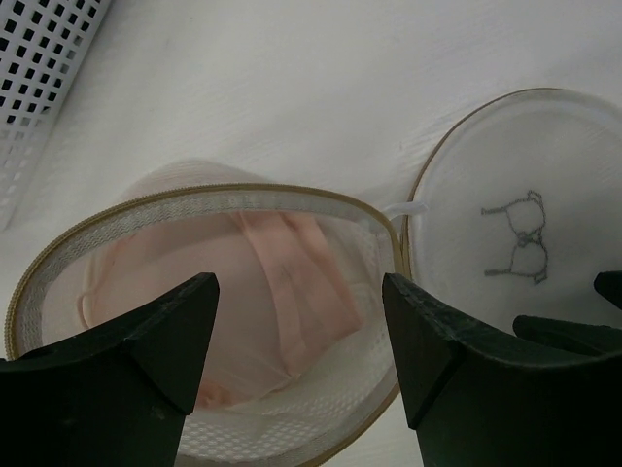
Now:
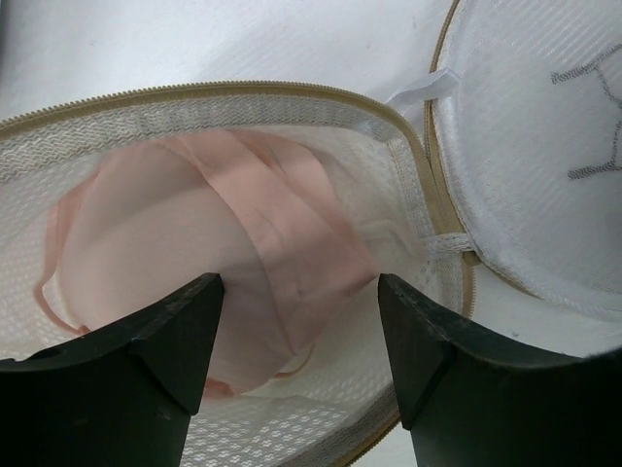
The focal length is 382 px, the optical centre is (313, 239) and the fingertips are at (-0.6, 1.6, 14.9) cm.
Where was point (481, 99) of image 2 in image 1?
[438, 218]
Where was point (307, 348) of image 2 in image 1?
[298, 373]
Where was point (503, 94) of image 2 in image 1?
[451, 217]
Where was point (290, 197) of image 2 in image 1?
[303, 256]
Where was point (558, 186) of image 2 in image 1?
[477, 279]
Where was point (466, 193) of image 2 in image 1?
[422, 276]
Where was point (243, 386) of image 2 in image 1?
[245, 396]
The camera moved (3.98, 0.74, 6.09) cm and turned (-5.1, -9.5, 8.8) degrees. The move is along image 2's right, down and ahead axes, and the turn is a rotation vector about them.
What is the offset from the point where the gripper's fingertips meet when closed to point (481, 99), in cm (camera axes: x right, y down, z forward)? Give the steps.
Same point in image 1: (438, 218)
Lens distortion: small
Corrected for the turn = (438, 218) rotated by (5.1, 9.5, -8.8) degrees = (507, 155)
Disparity in y = 155 - 99 = 56 px
Pixels from centre = 155 - 239 = -84 px
Depth = (focal length * move down - pixels from centre * move ahead) / disparity = (382 * 0.74 - (-84) * 6.09) / 56 = (282.68 - (-511.56)) / 56 = 794.24 / 56 = 14.2 cm
Right of the camera = (x - centre x) * depth / focal length = (481 - 313) * 14.2 / 382 = 6.2 cm
Down from the camera = (y - centre y) * depth / focal length = (99 - 239) * 14.2 / 382 = -5.2 cm
Offset = (right, down, depth) - fingertips = (6.2, -5.2, 14.2) - (-0.6, 1.6, 14.9) = (6.8, -6.8, -0.7) cm
Between the fingers? no
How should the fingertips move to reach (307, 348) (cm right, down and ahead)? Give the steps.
Same point in image 1: (298, 373)
Lens distortion: small
Corrected for the turn = (298, 373) rotated by (5.1, 9.5, -8.8) degrees = (379, 333)
Disparity in x = 379 - 307 = 72 px
Pixels from centre = 379 - 313 = 66 px
Depth = (focal length * move right - pixels from centre * move ahead) / disparity = (382 * 3.98 - 66 * 6.09) / 72 = (1520.36 - 401.94) / 72 = 1118.42 / 72 = 15.5 cm
Right of the camera = (x - centre x) * depth / focal length = (307 - 313) * 15.5 / 382 = -0.2 cm
Down from the camera = (y - centre y) * depth / focal length = (348 - 239) * 15.5 / 382 = 4.4 cm
Offset = (right, down, depth) - fingertips = (-0.2, 4.4, 15.5) - (-0.6, 1.6, 14.9) = (0.4, 2.8, 0.6) cm
Between the fingers? no
